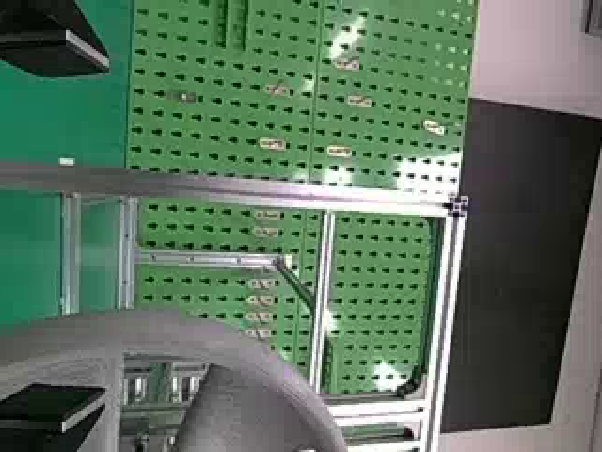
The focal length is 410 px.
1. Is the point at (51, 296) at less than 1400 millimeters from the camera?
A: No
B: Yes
B
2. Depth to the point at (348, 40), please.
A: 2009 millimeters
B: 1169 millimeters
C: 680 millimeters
B
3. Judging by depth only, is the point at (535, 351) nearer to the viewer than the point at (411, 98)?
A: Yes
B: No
B
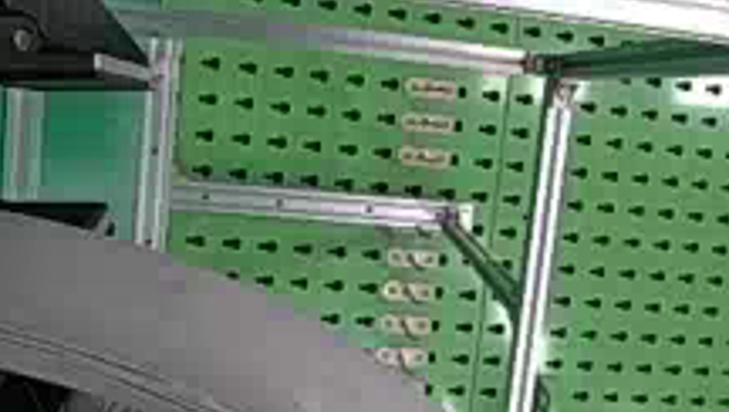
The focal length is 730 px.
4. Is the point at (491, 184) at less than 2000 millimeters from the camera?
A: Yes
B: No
A
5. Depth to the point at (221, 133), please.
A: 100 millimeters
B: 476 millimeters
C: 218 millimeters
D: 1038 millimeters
D
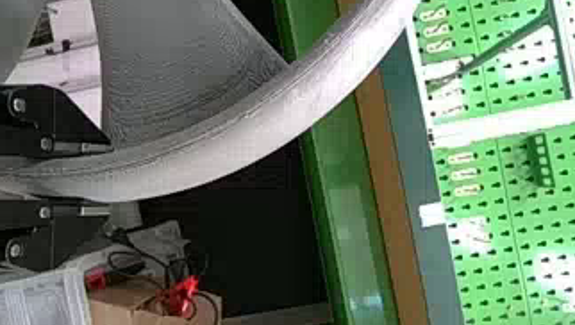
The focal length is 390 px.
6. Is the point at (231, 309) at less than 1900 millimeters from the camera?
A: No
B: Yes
B
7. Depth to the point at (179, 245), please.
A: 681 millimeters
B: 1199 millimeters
B
